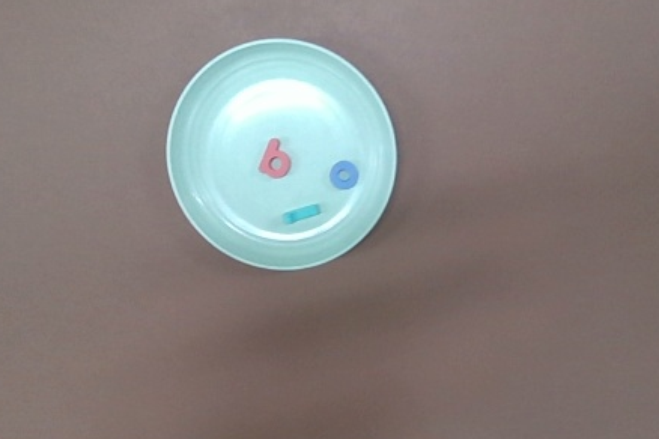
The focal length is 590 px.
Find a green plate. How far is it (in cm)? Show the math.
Position in the image: (202, 193)
Edges: (198, 71), (363, 236)
Size in pixels = √((363 - 198)² + (236 - 71)²) = 233 px
Actual size ≈ 19.7 cm
Depth = focal length · actual size / size in pixels = 590 · 19.7 / 233 = 49.9 cm
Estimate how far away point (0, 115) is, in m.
0.512
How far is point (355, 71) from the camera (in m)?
0.481
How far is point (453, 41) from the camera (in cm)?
50.2
